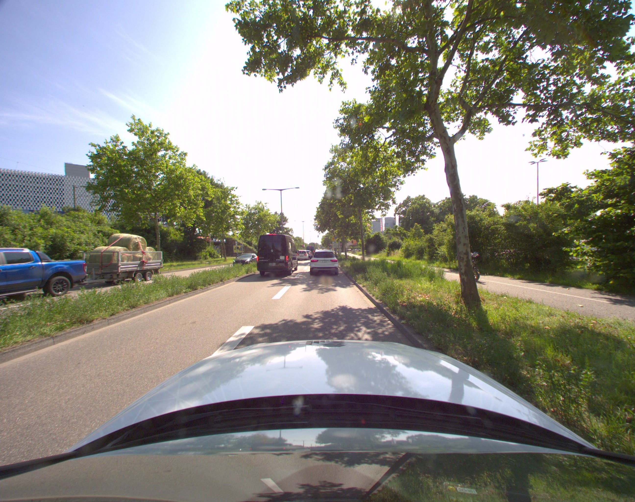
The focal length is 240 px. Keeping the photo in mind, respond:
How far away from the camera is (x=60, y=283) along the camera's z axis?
9181mm

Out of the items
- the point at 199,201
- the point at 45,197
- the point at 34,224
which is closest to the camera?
the point at 199,201

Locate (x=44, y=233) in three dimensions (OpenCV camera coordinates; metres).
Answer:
(-26.87, -1.49, 23.01)

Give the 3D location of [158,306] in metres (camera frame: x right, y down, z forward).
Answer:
(-4.52, 1.55, 6.59)

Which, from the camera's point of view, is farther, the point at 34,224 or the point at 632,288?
the point at 34,224

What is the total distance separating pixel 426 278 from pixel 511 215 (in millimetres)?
6679

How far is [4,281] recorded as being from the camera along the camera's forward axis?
756cm

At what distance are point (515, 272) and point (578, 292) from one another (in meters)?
5.13

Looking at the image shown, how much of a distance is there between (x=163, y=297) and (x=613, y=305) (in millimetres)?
11982

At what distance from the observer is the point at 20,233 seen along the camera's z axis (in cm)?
2035

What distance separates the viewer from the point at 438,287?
824 cm

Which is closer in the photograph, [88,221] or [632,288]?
[632,288]

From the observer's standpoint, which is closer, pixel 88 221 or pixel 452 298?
pixel 452 298

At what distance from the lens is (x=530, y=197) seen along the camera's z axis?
12556mm

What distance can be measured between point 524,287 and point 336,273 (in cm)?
911

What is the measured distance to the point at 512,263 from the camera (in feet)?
45.5

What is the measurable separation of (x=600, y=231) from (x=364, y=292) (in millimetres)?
8035

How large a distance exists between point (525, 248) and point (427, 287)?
24.9ft

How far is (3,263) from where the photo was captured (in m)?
7.38

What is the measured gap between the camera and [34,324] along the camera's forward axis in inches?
171

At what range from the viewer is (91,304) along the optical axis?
4.83m

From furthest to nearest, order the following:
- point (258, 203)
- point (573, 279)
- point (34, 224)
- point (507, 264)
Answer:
point (258, 203) > point (34, 224) > point (507, 264) > point (573, 279)

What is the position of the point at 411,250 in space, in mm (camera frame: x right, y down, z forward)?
(10168, 133, 26897)
